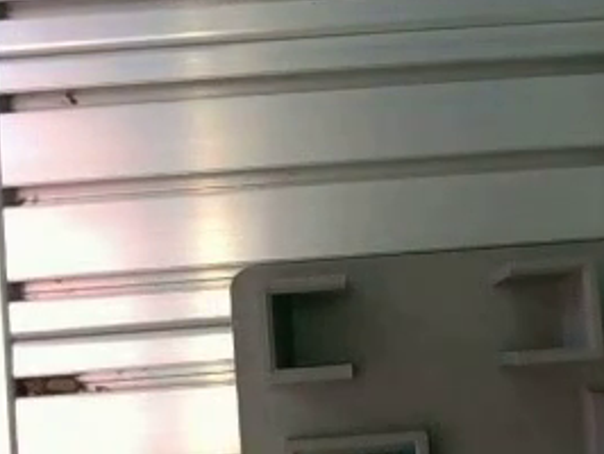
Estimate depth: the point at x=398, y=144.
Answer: 38.1 centimetres.
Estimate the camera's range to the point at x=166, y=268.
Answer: 38.0 centimetres.
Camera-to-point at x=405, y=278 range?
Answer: 36.8 centimetres.
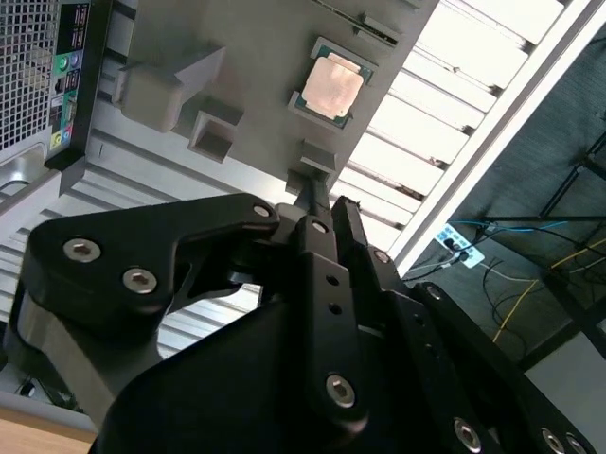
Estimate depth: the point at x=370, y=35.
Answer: 28.5 centimetres.
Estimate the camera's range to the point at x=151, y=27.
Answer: 31.1 centimetres.
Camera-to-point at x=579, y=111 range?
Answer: 112.4 centimetres.
